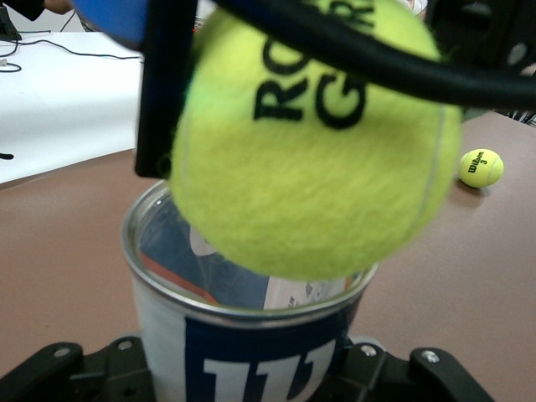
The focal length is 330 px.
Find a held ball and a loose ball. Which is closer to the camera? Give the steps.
Held ball: at (314, 142), depth ≈ 6.5 cm
Loose ball: at (481, 167), depth ≈ 53.4 cm
Comparison: 6.5 < 53.4
Answer: held ball
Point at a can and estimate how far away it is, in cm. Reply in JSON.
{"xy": [252, 336], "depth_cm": 7.6}
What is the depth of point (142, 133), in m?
0.07
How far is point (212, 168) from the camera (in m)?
0.07
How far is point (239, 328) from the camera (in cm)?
7.5
